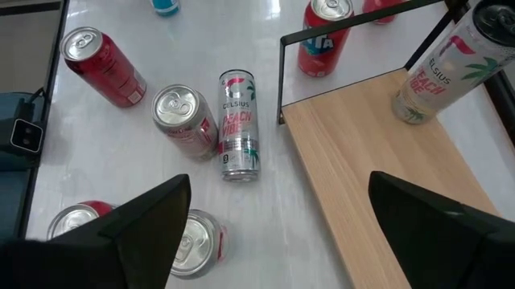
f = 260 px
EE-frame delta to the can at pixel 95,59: Left 21.3cm, up 4.1cm, forward 24.9cm.
